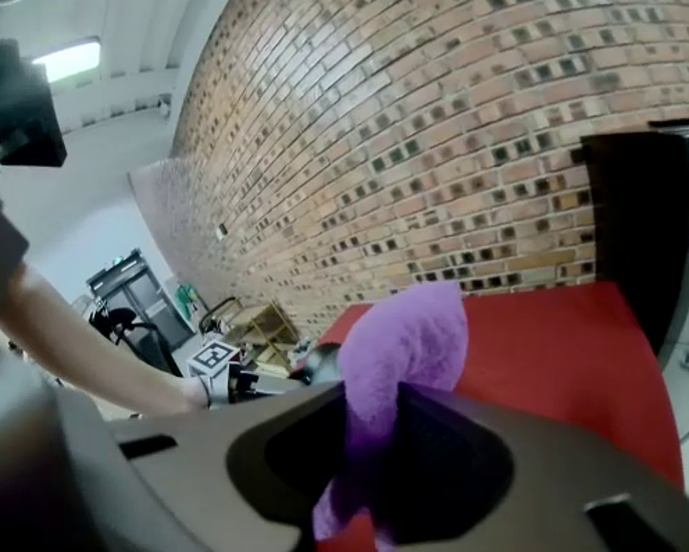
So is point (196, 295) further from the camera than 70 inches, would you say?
yes

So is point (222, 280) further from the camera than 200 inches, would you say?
no

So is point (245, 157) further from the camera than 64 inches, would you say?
no

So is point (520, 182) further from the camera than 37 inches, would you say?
no

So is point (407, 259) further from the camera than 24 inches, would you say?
yes

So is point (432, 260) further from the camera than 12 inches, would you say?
yes

